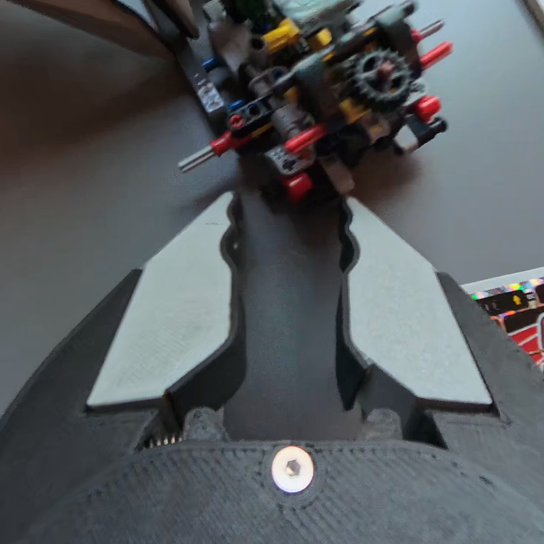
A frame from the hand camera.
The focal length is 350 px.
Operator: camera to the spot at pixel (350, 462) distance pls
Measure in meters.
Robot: Approximately 0.054 meters.
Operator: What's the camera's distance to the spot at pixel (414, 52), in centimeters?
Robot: The spot at pixel (414, 52) sits about 10.3 centimeters away.
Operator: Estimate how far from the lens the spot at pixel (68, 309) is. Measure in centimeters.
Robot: Maybe 14.9 centimeters.
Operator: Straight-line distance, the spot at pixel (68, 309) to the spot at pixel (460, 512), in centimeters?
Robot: Close to 14.8 centimeters.
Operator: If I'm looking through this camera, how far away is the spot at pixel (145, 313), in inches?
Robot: Approximately 3.3 inches.
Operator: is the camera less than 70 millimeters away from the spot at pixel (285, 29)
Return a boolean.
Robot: False
